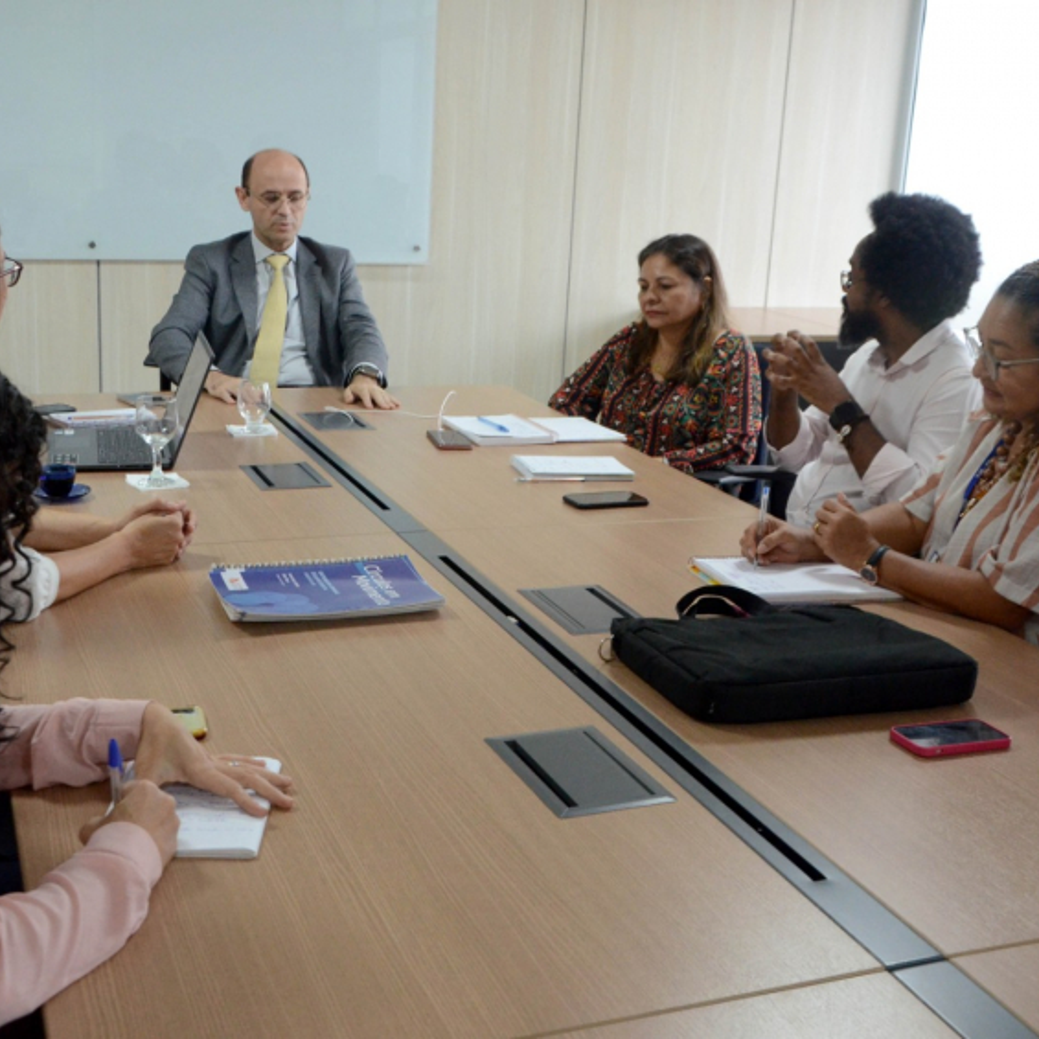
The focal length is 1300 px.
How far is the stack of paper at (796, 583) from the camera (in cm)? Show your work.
Opposite edges: (698, 575), (887, 590)
True size across the line of sight ≈ 31.9 cm
Apparent size = sqrt((887 - 698)^2 + (590 - 575)^2) = 190 px
Distance = focal length * true size / apparent size = 1300 * 31.9 / 190 = 218.3 cm
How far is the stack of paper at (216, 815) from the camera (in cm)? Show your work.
Opposite edges: (175, 855), (281, 763)
True size across the line of sight ≈ 14.1 cm
Apparent size = sqrt((281 - 175)^2 + (855 - 763)^2) = 140 px
Distance = focal length * true size / apparent size = 1300 * 14.1 / 140 = 130.9 cm
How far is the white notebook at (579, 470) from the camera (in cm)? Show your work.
Opposite edges: (512, 467), (629, 468)
True size across the line of sight ≈ 26.6 cm
Apparent size = sqrt((629 - 512)^2 + (468 - 467)^2) = 117 px
Distance = focal length * true size / apparent size = 1300 * 26.6 / 117 = 295.6 cm
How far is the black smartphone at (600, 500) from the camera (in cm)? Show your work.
Opposite edges: (564, 502), (646, 497)
True size across the line of sight ≈ 17.1 cm
Apparent size = sqrt((646 - 564)^2 + (502 - 497)^2) = 82 px
Distance = focal length * true size / apparent size = 1300 * 17.1 / 82 = 271.1 cm
